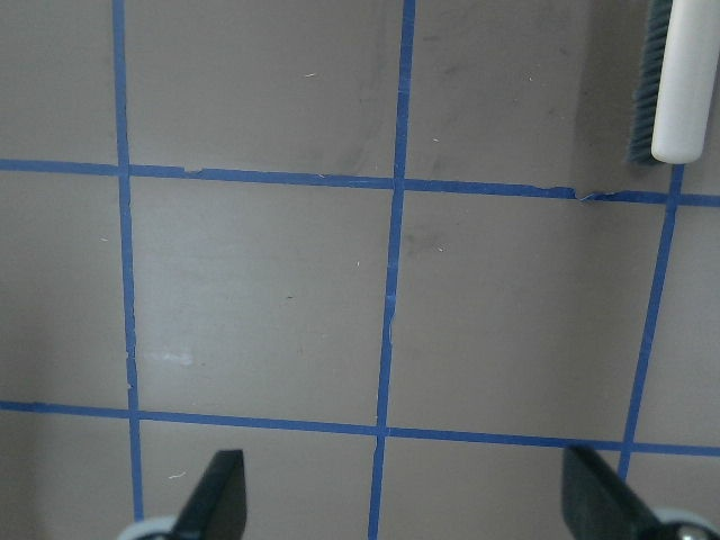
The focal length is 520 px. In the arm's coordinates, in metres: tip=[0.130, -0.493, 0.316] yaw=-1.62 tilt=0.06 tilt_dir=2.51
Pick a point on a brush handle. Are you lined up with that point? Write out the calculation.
Brush handle: pixel (693, 30)
Spot straight below the gripper: (389, 281)
Gap right in the image: about 0.219 m
Gap up in the image: about 0.188 m
Image right, in the arm's axes = (cos(yaw), sin(yaw)) = (cos(-1.62), sin(-1.62)) = (-0.049, -0.999)
Image up, in the arm's axes = (-sin(yaw), cos(yaw)) = (0.999, -0.049)
Move = gap right * image right + gap up * image up = 0.219 * (-0.049, -0.999) + 0.188 * (0.999, -0.049) = (0.177, -0.228) m
New position = tip + move = (0.130, -0.493) + (0.177, -0.228) = (0.307, -0.721) m
Length of the move = sqrt(0.177^2 + (-0.228)^2) = 0.289 m
Lined up (within 0.02 m)? 0.289 >= 0.02, so no
